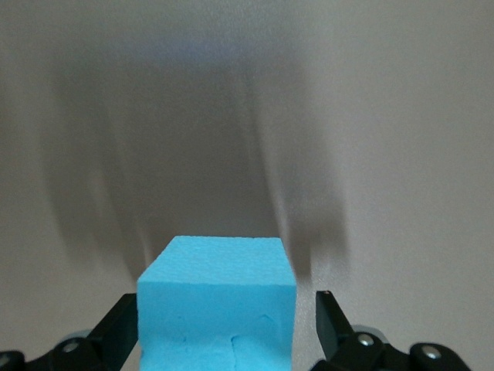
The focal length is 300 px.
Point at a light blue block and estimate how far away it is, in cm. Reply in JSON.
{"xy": [217, 297], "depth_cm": 10.6}
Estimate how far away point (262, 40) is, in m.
0.150
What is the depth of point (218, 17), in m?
0.149
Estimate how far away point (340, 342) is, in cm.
11.2
